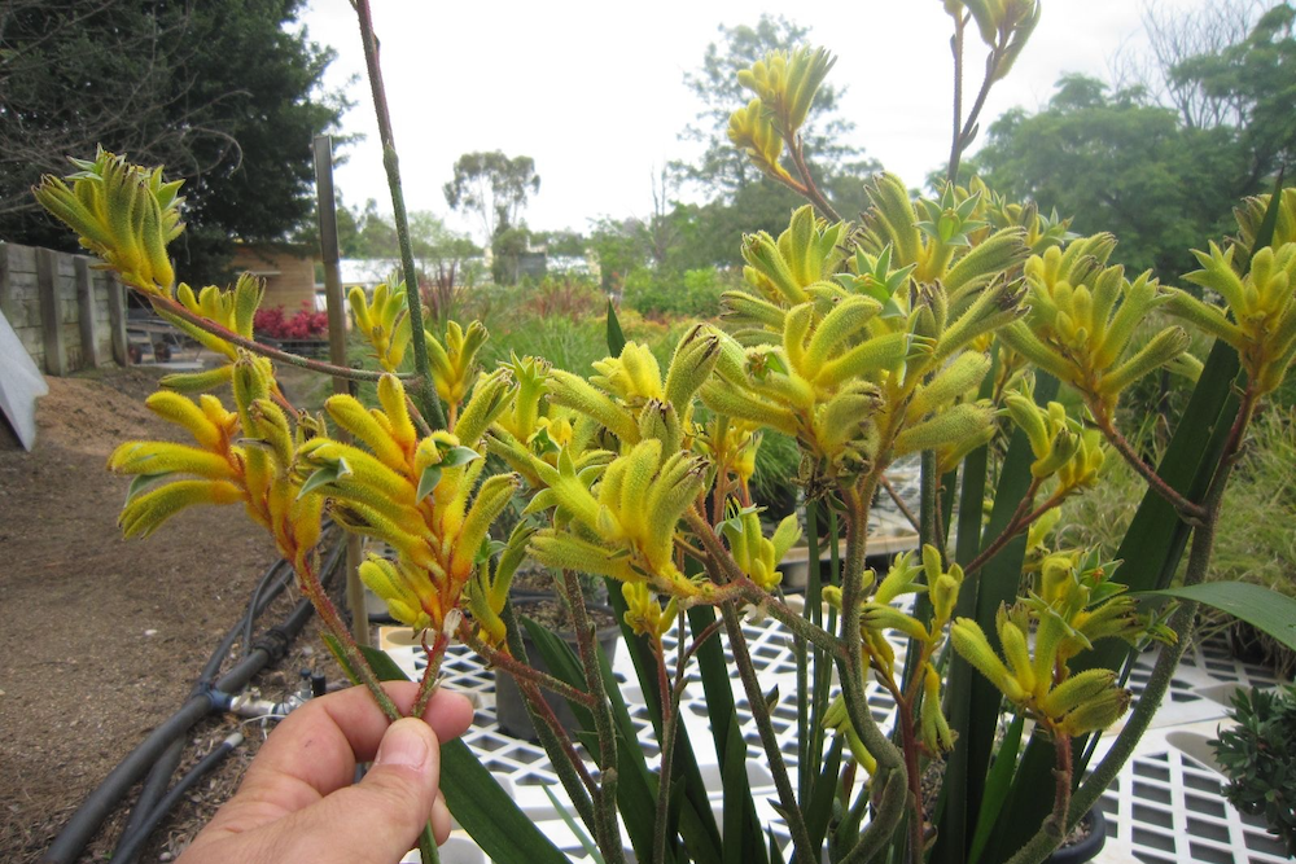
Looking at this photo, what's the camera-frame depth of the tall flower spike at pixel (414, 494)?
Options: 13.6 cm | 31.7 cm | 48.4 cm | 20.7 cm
31.7 cm

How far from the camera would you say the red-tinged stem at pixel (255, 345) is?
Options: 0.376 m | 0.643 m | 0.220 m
0.376 m

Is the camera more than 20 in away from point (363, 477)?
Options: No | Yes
No

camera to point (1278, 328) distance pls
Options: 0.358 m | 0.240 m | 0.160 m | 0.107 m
0.358 m

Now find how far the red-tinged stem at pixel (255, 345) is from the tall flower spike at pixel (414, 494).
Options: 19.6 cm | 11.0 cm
11.0 cm

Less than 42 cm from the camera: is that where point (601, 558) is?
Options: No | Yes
Yes

